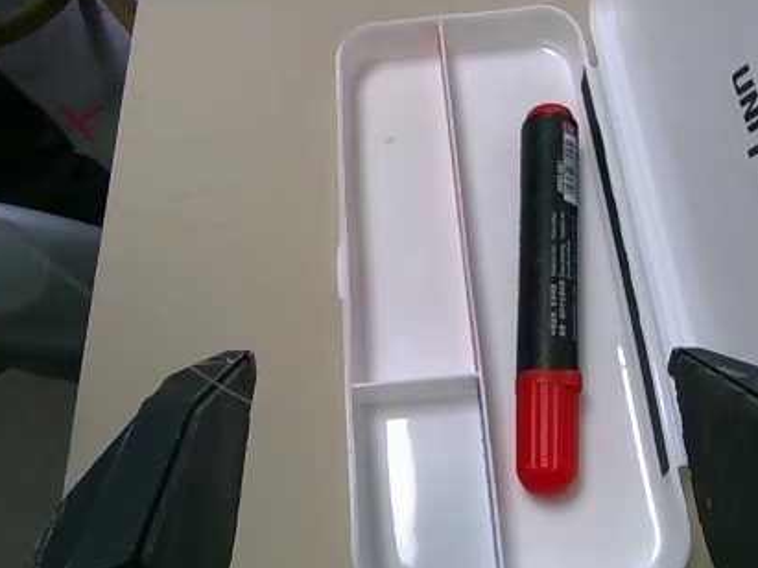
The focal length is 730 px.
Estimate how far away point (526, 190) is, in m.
0.224
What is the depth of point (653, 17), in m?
0.219
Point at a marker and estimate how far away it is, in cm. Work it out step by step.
Pixel: (548, 294)
Opposite edges: (519, 299), (576, 299)
Size in pixels = 576 - 519 = 57 px
Actual size: about 1.6 cm
Distance = focal length * actual size / size in pixels = 730 * 1.6 / 57 = 20.5 cm
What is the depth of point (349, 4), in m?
0.276
